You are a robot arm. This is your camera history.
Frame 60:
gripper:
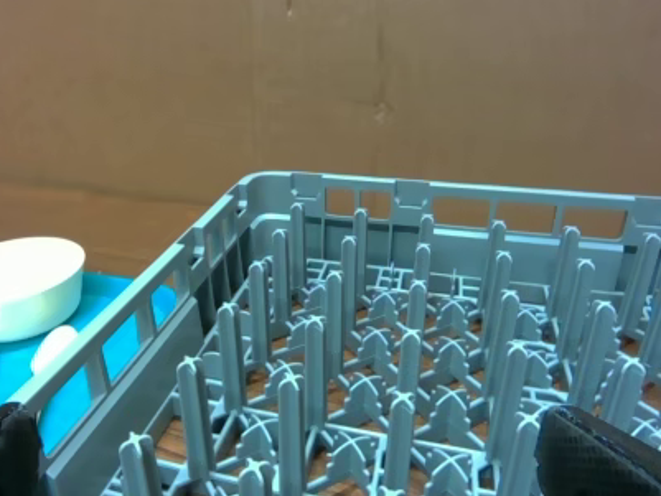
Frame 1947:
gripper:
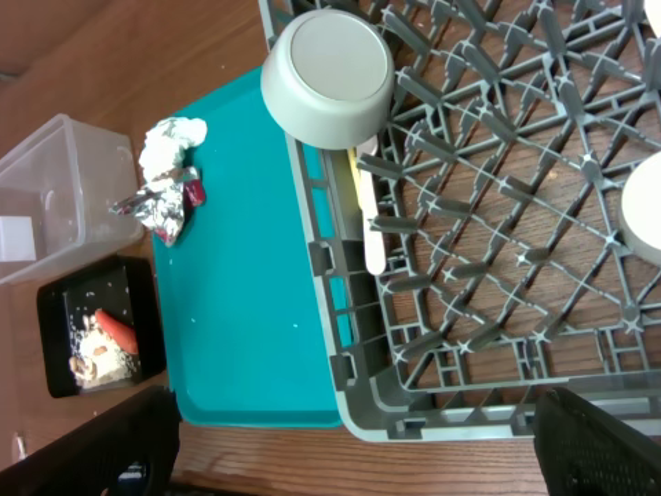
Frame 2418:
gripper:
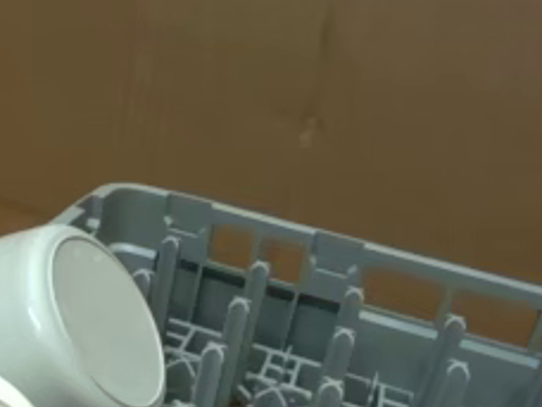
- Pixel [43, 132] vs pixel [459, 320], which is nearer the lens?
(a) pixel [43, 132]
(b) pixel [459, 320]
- b
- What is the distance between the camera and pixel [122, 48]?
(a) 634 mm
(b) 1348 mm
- a
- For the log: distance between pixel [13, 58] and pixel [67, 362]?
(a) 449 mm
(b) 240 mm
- a
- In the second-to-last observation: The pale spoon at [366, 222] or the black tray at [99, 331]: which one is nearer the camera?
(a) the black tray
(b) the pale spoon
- b
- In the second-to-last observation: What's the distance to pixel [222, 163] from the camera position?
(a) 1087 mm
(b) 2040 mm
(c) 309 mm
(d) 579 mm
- d
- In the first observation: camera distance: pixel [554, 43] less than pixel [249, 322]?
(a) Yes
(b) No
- b
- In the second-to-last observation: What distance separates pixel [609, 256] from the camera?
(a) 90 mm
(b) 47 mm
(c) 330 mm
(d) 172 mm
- c
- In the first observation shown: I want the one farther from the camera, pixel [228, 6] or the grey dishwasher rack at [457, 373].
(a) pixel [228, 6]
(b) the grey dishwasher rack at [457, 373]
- a
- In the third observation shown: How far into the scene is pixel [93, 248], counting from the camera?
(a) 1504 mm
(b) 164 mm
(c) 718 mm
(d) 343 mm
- d
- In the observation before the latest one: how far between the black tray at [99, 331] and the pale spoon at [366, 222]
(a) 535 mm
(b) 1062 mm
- a
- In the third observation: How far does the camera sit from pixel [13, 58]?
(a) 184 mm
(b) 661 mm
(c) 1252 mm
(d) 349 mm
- b
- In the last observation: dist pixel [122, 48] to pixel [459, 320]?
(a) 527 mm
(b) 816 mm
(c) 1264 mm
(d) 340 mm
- d
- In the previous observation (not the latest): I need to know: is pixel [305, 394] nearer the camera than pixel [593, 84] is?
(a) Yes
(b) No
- b
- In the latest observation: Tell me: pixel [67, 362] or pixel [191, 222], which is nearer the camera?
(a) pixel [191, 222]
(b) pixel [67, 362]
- b
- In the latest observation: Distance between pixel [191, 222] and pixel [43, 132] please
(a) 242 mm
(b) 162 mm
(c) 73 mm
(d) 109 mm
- a
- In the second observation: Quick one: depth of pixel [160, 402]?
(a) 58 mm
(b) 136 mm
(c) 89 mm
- c
